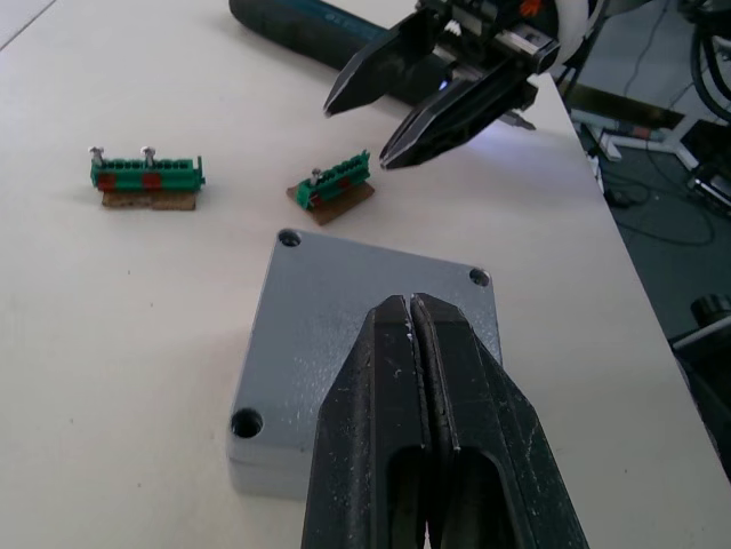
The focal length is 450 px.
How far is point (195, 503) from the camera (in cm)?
14.3
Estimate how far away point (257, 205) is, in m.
0.234
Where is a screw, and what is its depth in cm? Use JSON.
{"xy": [97, 151], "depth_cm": 19.8}
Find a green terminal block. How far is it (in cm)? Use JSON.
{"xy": [328, 183], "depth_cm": 22.6}
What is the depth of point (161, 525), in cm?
13.7
